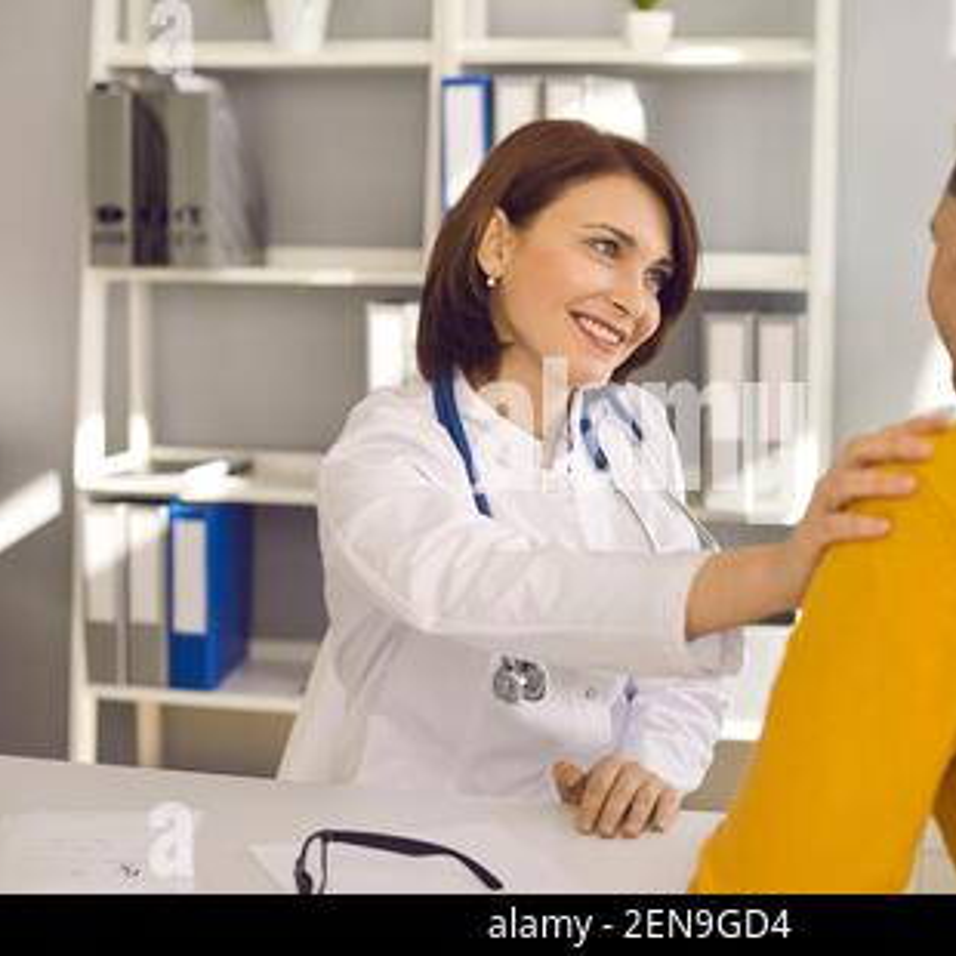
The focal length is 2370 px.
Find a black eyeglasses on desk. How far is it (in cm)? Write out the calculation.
Location: (380, 846)
Opposite edges: (300, 852), (501, 883)
Size in the image = √((501 − 300)² + (883 − 852)²) = 203 px
True size ≈ 17.4 cm
Depth = focal length × true size / size in the image = 2370 × 17.4 / 203 = 203.1 cm
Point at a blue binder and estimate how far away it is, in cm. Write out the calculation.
Location: (208, 593)
Opposite edges: (201, 689), (214, 507)
Size in the image = √((214 − 201)² + (689 − 507)²) = 182 px
True size ≈ 29.7 cm
Depth = focal length × true size / size in the image = 2370 × 29.7 / 182 = 386.8 cm
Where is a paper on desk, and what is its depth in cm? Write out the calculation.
Location: (424, 871)
Opposite edges: (257, 858), (581, 886)
Size in the image = √((581 − 257)² + (886 − 858)²) = 325 px
True size ≈ 27.4 cm
Depth = focal length × true size / size in the image = 2370 × 27.4 / 325 = 199.8 cm
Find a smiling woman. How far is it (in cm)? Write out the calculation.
Location: (547, 516)
Opposite edges: (510, 794), (590, 127)
Size in the image = √((590 − 510)² + (794 − 127)²) = 672 px
True size ≈ 68.4 cm
Depth = focal length × true size / size in the image = 2370 × 68.4 / 672 = 241.2 cm
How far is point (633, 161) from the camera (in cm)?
251.0
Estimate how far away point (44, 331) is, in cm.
417.5
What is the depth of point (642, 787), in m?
2.13
